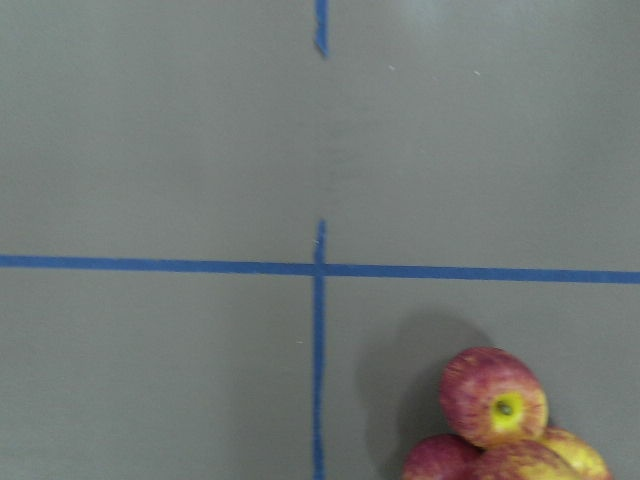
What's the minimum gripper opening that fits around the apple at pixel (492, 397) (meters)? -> 0.069 meters.
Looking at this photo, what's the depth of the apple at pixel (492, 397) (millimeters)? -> 318 millimeters.
